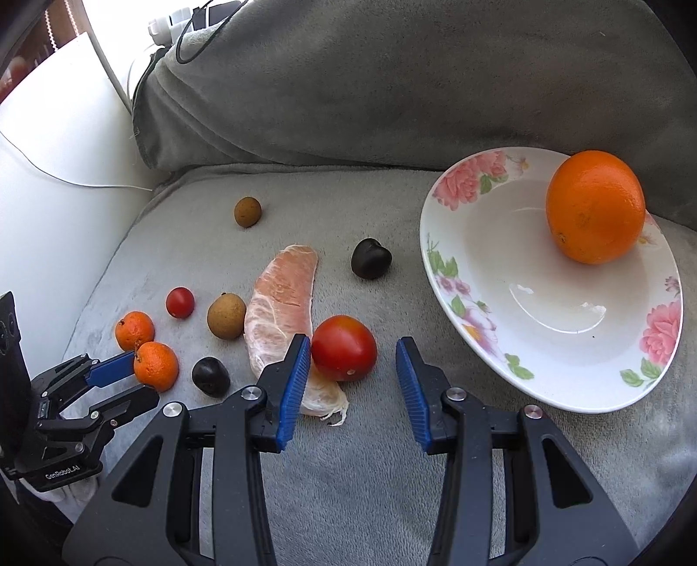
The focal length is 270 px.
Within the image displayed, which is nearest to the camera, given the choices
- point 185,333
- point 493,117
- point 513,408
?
point 513,408

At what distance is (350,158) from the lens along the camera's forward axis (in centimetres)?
22.9

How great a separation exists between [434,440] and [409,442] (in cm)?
4.9

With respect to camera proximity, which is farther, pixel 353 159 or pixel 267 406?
pixel 353 159

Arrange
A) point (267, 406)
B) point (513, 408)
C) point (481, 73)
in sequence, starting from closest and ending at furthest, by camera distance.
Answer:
point (267, 406) < point (513, 408) < point (481, 73)

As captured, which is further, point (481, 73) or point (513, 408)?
point (481, 73)

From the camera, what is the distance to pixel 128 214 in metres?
0.335

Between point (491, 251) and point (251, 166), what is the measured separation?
27.8cm

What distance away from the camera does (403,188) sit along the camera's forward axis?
199 millimetres

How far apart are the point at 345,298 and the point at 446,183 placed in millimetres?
93

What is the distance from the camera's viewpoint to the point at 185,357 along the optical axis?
0.162 meters

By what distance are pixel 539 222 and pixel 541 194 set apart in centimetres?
2.5

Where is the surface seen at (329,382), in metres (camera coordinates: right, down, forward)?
(-0.010, 0.052, 0.124)

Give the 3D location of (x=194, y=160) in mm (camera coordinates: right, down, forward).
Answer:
(-222, -165, 312)

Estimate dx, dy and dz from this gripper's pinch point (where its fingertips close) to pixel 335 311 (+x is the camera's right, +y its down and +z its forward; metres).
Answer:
(-0.010, -0.015, 0.025)

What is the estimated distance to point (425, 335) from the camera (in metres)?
0.132

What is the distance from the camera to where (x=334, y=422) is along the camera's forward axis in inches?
4.61

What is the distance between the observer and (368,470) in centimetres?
9.9

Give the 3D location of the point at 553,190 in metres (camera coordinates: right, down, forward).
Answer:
(0.112, -0.047, 0.111)

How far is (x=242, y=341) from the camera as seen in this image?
6.26 inches

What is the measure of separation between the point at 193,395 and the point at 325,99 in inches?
9.25

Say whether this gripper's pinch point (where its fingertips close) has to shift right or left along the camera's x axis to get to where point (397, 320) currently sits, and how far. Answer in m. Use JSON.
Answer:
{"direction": "right", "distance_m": 0.024}

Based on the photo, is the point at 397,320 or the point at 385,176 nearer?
the point at 397,320

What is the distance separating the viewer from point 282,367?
0.302ft

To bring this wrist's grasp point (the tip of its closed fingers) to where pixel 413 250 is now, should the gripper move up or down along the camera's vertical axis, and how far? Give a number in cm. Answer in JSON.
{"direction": "up", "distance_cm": 5.2}

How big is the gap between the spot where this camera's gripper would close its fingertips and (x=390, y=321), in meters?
0.027

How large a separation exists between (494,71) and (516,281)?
136 mm
